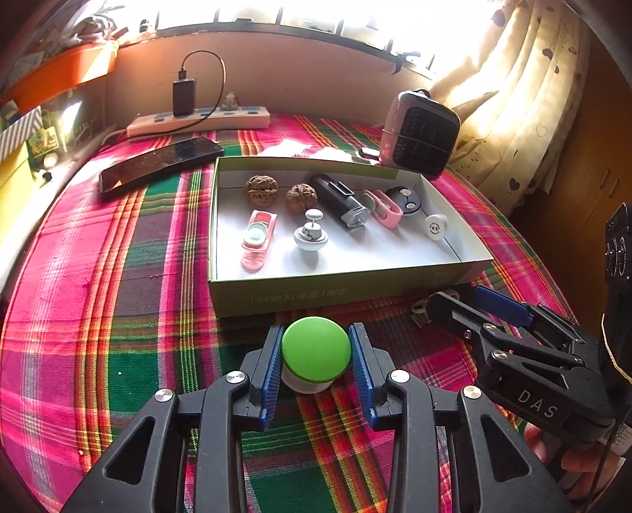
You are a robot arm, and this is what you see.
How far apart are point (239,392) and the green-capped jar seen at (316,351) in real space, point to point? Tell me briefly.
Looks like 0.039 metres.
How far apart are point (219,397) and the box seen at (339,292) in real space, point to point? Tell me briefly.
Looks like 0.095 metres.
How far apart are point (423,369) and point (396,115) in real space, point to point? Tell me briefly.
Looks like 0.316 metres.
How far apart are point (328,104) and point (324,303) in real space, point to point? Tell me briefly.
Looks like 0.535 metres.
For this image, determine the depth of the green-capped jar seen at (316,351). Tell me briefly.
Roughly 0.100 metres from the viewpoint.
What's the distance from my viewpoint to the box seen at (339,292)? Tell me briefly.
Approximately 0.145 metres.
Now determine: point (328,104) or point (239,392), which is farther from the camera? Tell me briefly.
Point (328,104) lies farther out.
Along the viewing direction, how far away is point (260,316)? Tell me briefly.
Somewhere near 0.145 metres.
